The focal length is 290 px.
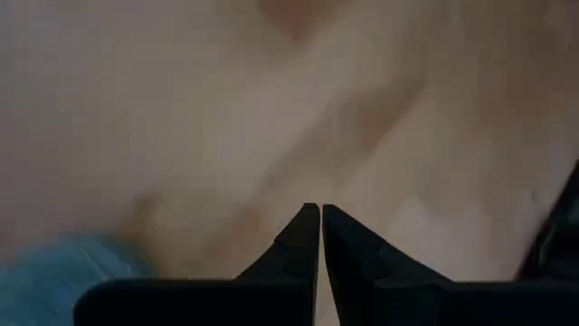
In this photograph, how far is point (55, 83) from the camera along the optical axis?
0.15 meters

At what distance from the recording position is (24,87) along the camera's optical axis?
15.0 cm

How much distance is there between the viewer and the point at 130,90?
16.6 cm

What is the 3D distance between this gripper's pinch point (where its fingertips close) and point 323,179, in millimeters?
93

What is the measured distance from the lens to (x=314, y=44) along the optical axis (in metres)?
0.20

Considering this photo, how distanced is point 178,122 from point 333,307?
0.517ft

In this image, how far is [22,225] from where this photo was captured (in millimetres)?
147

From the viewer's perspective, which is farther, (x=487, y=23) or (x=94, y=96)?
(x=487, y=23)

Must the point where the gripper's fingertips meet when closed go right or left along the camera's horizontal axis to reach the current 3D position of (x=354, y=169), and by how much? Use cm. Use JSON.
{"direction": "right", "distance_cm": 3.5}

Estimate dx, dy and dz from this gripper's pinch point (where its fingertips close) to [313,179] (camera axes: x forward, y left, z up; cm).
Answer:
(9.0, -0.5, 0.9)

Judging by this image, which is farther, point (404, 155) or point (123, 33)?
point (404, 155)

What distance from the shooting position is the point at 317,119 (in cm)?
20.1

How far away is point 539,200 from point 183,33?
0.33 metres

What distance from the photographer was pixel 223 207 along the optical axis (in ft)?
0.59

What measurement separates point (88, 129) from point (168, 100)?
1.77 inches

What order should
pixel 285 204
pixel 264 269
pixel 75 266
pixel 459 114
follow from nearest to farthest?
pixel 264 269 → pixel 75 266 → pixel 285 204 → pixel 459 114

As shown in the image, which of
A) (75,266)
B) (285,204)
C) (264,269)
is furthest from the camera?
(285,204)

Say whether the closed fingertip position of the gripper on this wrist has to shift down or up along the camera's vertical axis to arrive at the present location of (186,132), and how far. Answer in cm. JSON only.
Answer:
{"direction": "up", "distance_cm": 3.9}

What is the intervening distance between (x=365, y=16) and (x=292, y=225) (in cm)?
19.3

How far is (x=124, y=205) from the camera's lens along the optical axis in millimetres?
162

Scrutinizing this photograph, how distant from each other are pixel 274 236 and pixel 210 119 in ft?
0.28

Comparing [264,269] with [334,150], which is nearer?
[264,269]

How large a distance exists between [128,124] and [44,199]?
0.06 meters

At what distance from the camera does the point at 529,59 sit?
0.867 ft

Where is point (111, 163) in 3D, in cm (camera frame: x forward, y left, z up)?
(16.1, 10.0, 0.1)

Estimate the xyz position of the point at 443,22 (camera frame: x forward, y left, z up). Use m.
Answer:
(0.239, -0.126, 0.118)

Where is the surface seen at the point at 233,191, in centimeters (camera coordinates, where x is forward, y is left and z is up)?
(18.2, 3.6, -1.6)
